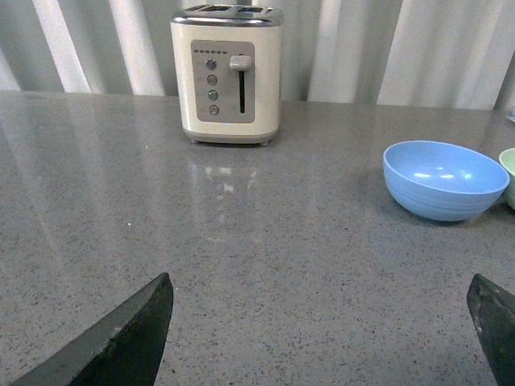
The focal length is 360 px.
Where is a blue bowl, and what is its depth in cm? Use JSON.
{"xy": [445, 182], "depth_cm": 44.0}
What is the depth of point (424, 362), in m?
0.25
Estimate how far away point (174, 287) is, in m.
0.30
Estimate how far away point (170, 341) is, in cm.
25.4
